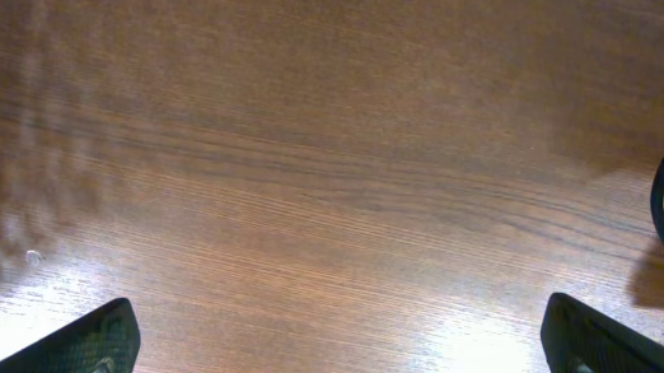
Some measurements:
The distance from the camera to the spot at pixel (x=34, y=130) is 0.287 meters.
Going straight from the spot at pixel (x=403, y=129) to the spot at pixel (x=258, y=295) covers 0.163 meters.
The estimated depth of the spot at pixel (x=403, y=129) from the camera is 0.282 meters.
